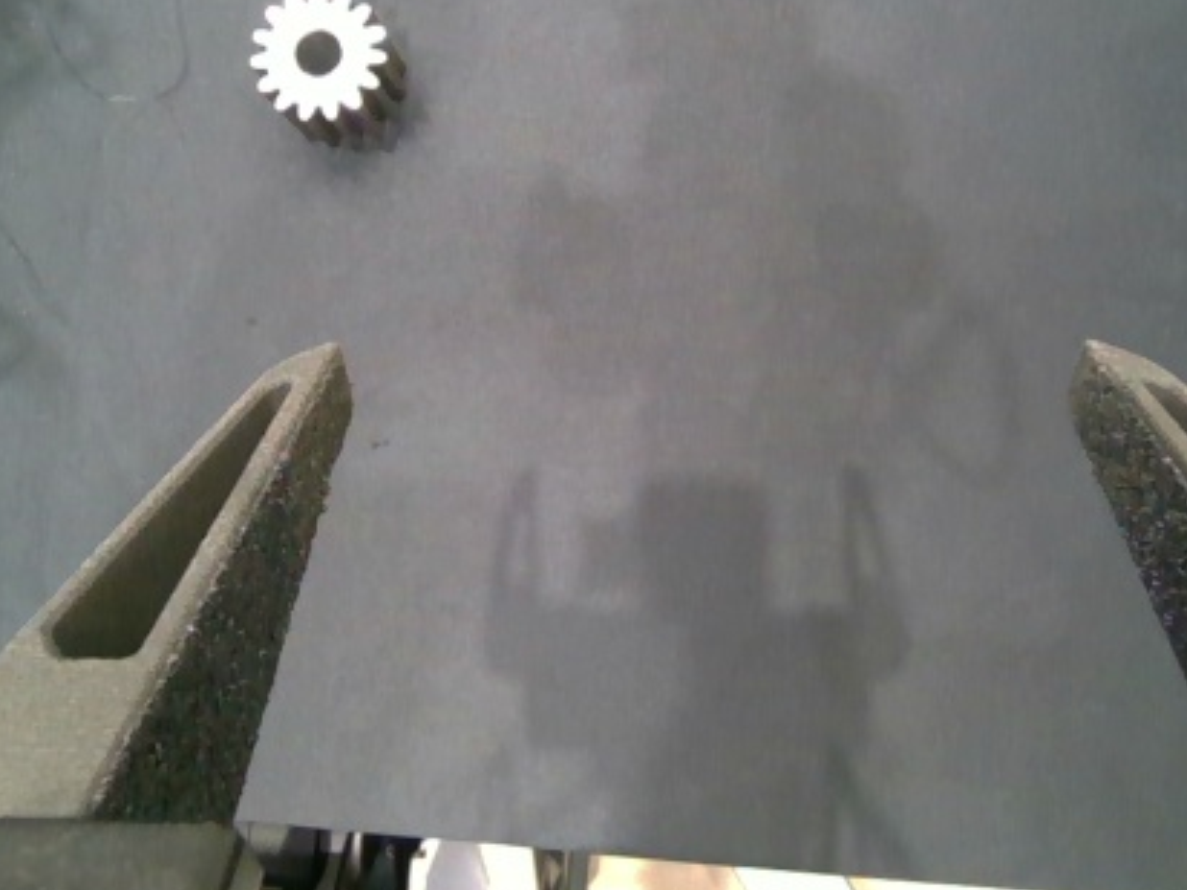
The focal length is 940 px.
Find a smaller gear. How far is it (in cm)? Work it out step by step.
Position in the image: (332, 70)
Endpoints: (281, 111), (380, 27)
Apparent size = √((380 − 281)² + (111 − 27)²) = 130 px
Actual size ≈ 4.0 cm
Depth = focal length × actual size / apparent size = 940 × 4.0 / 130 = 28.9 cm
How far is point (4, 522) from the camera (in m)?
0.305
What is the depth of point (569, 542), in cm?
30.0
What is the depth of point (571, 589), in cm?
29.9
